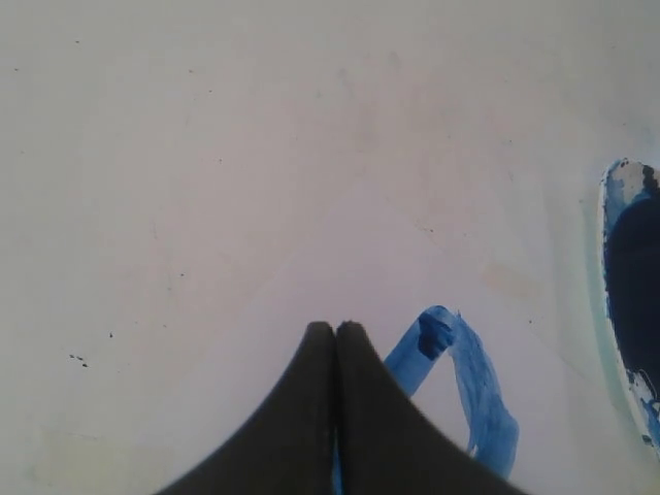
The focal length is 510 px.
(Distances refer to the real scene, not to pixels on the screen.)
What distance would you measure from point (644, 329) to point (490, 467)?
15.3 centimetres

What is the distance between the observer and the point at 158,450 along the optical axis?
23.1 centimetres

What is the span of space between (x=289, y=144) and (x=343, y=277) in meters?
0.092

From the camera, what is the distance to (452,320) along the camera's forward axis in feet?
1.046

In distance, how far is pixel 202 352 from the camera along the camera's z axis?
0.835 ft

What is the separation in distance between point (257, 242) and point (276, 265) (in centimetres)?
1.7

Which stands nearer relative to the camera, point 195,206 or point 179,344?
point 179,344

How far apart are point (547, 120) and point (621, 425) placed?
0.240 metres

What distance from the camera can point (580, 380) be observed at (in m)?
0.337

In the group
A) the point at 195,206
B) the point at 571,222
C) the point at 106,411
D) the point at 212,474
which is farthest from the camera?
the point at 571,222

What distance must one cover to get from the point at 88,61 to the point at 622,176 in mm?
389

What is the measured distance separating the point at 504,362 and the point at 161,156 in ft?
0.794

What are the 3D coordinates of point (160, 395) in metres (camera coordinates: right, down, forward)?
(-0.079, 0.080, 0.240)

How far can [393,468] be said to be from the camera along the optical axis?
6.4 cm

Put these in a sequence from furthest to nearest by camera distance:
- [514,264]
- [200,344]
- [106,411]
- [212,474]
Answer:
[514,264]
[200,344]
[106,411]
[212,474]

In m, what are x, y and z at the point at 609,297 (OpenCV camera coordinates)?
(0.192, 0.050, 0.350)

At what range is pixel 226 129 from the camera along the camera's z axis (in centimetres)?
31.0

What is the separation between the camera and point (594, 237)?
1.293ft

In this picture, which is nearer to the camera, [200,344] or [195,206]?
[200,344]

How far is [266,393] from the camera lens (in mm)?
259

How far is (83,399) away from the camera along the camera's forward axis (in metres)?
0.228

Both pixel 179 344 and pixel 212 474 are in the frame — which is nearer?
pixel 212 474

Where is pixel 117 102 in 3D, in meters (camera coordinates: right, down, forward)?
(-0.120, -0.069, 0.289)
